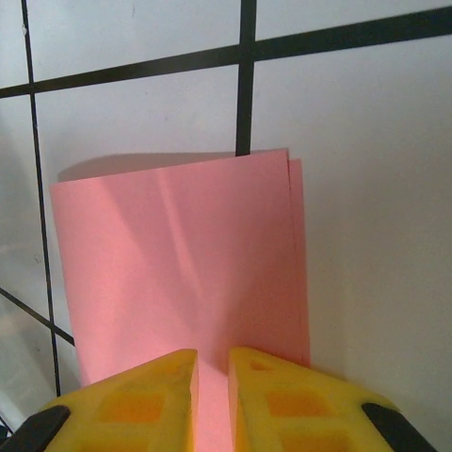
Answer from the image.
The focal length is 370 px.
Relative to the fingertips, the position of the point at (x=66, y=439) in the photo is lower.
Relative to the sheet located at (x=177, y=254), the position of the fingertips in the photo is lower.
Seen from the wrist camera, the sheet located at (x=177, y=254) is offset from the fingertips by 1 centimetre to the left.
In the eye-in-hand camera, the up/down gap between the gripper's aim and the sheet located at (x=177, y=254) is 2 centimetres up.
